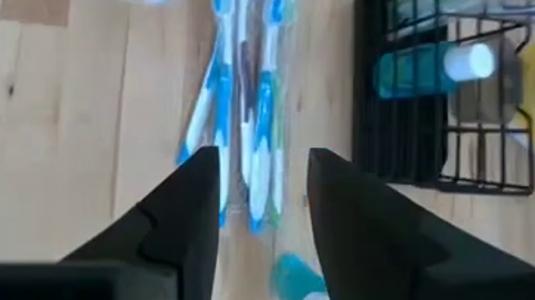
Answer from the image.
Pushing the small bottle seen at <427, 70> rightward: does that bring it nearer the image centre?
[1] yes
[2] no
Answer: [2]
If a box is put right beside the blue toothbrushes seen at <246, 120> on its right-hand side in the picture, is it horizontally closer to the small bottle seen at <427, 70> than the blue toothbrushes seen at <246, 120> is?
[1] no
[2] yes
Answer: [2]
